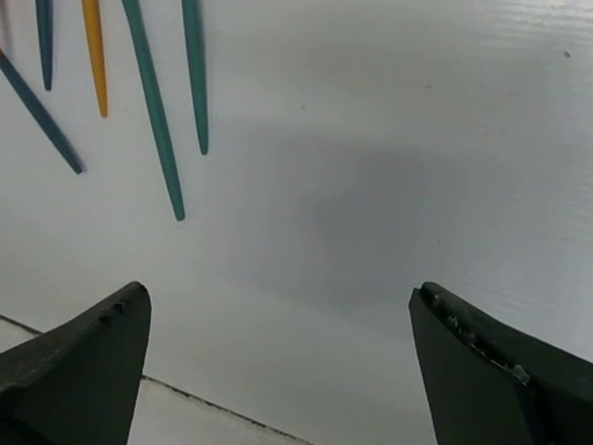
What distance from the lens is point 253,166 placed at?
284 millimetres

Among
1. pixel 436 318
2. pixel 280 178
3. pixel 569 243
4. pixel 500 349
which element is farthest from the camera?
pixel 280 178

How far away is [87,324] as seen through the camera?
109mm

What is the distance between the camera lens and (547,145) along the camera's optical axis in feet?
0.735

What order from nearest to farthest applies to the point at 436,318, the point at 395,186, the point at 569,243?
the point at 436,318 → the point at 569,243 → the point at 395,186

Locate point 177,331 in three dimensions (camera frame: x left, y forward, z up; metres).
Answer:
(0.076, 0.340, -0.069)

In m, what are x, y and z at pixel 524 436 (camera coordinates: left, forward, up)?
(-0.035, 0.082, -0.032)

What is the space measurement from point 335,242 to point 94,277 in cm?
17.8

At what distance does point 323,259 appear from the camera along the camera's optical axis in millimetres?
283

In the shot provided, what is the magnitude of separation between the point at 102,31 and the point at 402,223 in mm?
199

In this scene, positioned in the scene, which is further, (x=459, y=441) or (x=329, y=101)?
(x=329, y=101)

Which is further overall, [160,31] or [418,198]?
[160,31]

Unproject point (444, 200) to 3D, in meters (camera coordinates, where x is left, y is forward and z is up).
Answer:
(-0.068, 0.248, 0.010)

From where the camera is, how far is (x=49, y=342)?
0.100m

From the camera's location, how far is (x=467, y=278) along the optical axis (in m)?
0.254

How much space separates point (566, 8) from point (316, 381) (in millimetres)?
222

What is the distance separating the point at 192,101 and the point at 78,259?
5.82 inches

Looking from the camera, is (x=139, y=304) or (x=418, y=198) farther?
(x=418, y=198)

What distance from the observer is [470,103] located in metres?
0.232

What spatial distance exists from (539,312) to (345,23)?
0.159 metres

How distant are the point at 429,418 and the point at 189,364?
5.99 inches

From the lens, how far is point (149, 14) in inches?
11.15

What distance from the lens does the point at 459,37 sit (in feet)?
0.741
